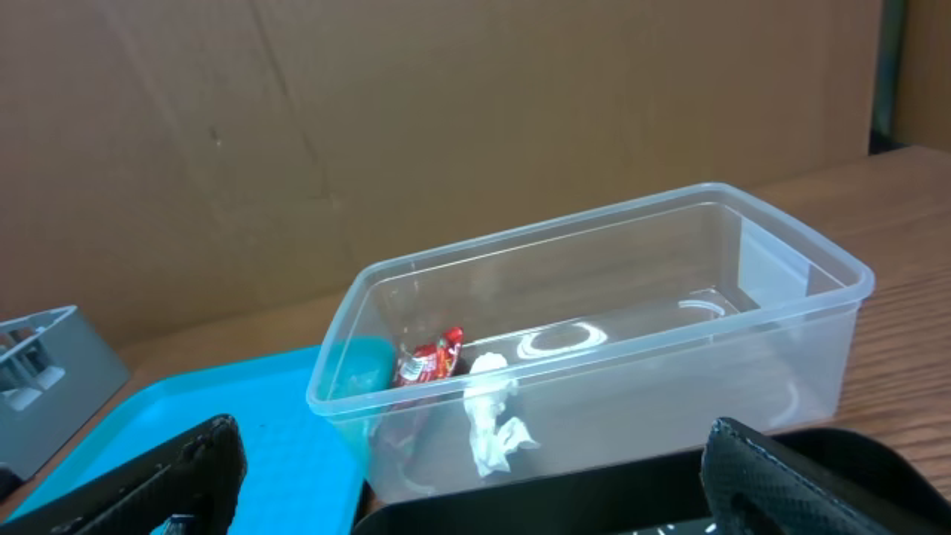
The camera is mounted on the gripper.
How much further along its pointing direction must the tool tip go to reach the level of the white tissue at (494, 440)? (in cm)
Around 14.6 centimeters
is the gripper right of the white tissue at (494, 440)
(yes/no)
No
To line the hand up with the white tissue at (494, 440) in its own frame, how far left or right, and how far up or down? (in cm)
1.3 centimeters right, 14.3 centimeters down
